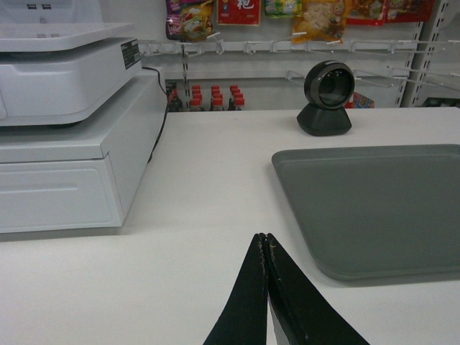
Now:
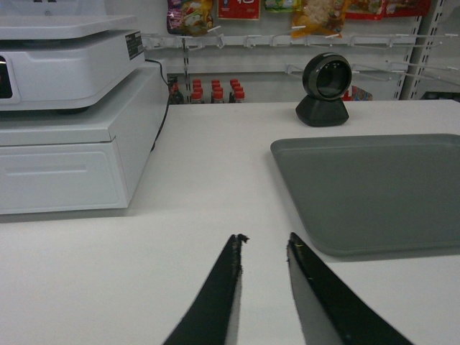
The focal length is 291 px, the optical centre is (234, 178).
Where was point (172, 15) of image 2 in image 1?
[171, 21]
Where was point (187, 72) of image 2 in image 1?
[186, 78]
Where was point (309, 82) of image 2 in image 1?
[311, 90]
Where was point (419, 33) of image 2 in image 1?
[420, 39]
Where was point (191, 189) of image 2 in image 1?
[189, 204]
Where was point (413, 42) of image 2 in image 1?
[414, 48]
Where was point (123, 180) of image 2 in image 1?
[117, 198]
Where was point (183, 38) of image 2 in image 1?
[182, 44]
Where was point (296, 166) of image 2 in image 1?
[298, 179]
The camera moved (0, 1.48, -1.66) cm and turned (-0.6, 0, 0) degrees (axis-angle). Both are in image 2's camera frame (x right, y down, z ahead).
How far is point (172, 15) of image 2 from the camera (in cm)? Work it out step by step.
Match in image 1: (171, 21)
Lens distortion: small
Without the rotation = (171, 21) rotated by (0.6, 0, 0) degrees = (171, 17)
Parallax in y = 17 − 15 = 2 px, too small to triangulate
Estimated depth ≈ 101.9 cm
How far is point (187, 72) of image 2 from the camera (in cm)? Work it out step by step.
Match in image 1: (186, 78)
Lens distortion: small
Without the rotation = (186, 78) rotated by (0.6, 0, 0) degrees = (186, 75)
Parallax in y = 75 − 72 = 3 px, too small to triangulate
Estimated depth ≈ 115.0 cm
